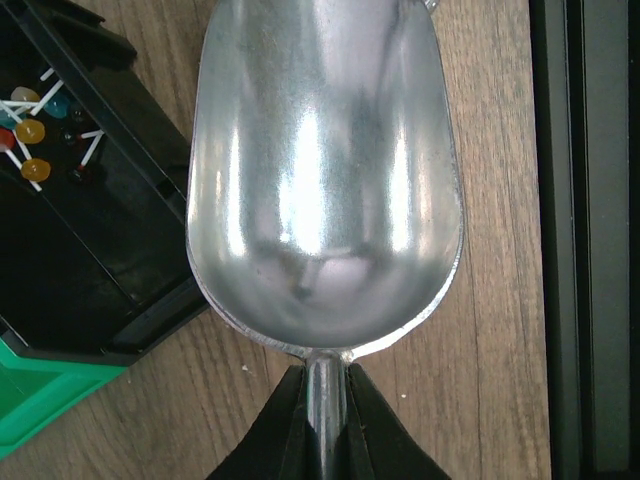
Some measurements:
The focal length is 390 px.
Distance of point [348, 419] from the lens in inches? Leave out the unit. 2.8
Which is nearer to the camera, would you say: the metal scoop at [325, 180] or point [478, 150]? metal scoop at [325, 180]
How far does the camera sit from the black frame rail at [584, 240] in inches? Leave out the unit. 8.8
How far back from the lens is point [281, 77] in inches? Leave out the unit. 4.4
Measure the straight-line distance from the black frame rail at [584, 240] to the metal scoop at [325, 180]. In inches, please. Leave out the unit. 7.4
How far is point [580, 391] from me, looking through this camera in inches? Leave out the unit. 9.7
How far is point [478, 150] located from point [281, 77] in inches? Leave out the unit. 5.8
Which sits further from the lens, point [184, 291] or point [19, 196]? point [19, 196]
